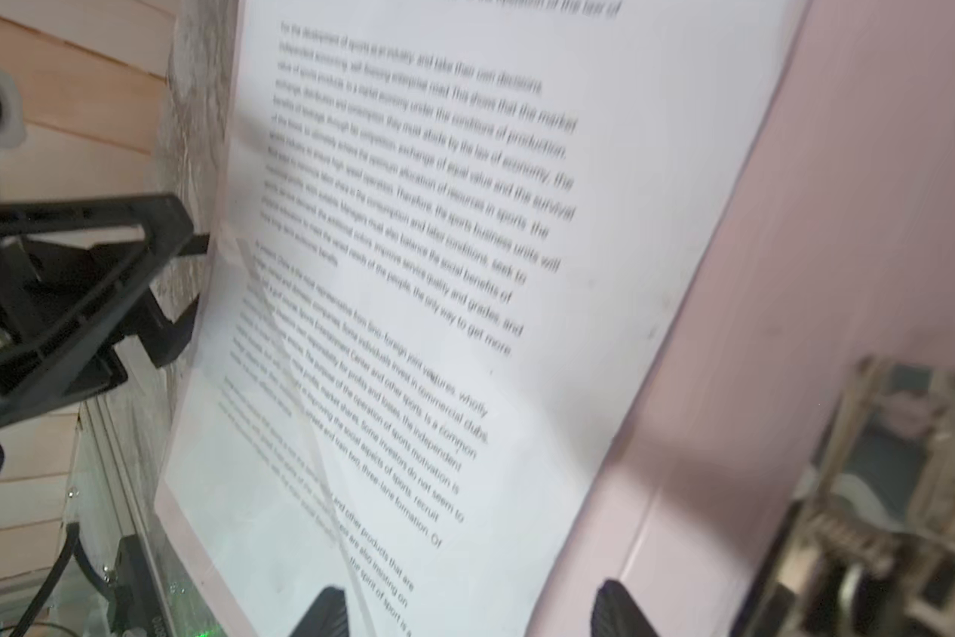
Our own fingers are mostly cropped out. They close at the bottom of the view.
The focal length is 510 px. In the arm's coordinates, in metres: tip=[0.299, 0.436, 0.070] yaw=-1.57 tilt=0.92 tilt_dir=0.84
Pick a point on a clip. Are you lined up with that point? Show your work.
Clip: pixel (906, 547)
Where the gripper would land, going straight down: (588, 547)
Error right in the picture ≈ 0.063 m
Error up in the picture ≈ 0.014 m
Picture right, in the arm's axes = (cos(yaw), sin(yaw)) = (cos(-1.57), sin(-1.57)) = (0.001, -1.000)
Picture up, in the arm's axes = (-sin(yaw), cos(yaw)) = (1.000, 0.001)
Move = error right × picture right + error up × picture up = 0.063 × (0.001, -1.000) + 0.014 × (1.000, 0.001) = (0.014, -0.063) m
Goal = tip + move = (0.299, 0.436) + (0.014, -0.063) = (0.313, 0.373) m
Length of the move = √(0.014² + (-0.063)²) = 0.065 m
Lined up (within 0.02 m)? 0.065 ≥ 0.02, so no
